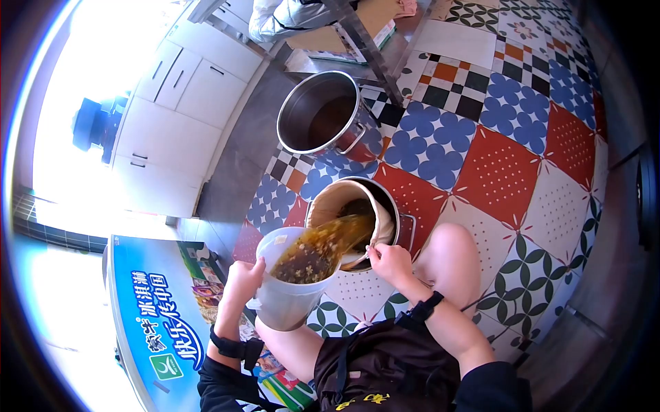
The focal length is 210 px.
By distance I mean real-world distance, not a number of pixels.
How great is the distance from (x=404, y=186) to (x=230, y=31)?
107.5cm

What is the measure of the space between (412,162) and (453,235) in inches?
15.62

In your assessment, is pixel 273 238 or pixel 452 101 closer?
pixel 273 238

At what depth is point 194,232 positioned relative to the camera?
1659 mm

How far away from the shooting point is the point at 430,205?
694mm

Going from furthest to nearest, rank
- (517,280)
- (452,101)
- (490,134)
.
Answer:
1. (452,101)
2. (490,134)
3. (517,280)

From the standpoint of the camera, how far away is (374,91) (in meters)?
0.89

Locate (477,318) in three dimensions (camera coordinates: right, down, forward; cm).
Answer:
(50.7, 42.0, 51.8)

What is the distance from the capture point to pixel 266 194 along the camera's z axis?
1.14 metres

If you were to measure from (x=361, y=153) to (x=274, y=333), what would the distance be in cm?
76.0

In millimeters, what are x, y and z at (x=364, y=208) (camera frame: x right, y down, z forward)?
(106, 34, 696)

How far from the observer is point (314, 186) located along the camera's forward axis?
3.163 feet

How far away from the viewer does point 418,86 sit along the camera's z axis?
0.77 m

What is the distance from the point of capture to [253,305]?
16.71 inches

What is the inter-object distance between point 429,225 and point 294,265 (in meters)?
0.47

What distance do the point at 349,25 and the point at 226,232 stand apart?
1375 mm

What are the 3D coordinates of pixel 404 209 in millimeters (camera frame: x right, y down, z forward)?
(258, 42, 734)

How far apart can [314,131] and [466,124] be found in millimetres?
613

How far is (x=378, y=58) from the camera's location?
523mm

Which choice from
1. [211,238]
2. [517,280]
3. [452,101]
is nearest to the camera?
[517,280]

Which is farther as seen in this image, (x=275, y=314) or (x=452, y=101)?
(x=452, y=101)

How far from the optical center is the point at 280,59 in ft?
4.44

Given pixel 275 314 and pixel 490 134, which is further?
pixel 490 134
